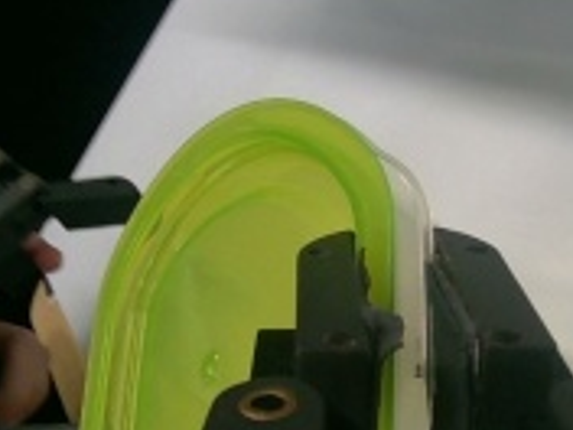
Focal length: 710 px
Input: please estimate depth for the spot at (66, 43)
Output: Its depth is about 107.3 centimetres.
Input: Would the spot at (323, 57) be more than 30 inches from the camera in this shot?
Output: No.
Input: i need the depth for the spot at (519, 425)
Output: 7.4 centimetres.
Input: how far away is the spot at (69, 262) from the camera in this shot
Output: The spot at (69, 262) sits about 44.8 centimetres away.
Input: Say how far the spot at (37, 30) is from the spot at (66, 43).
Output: 4.3 centimetres
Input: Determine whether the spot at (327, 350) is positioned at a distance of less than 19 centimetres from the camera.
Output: Yes.
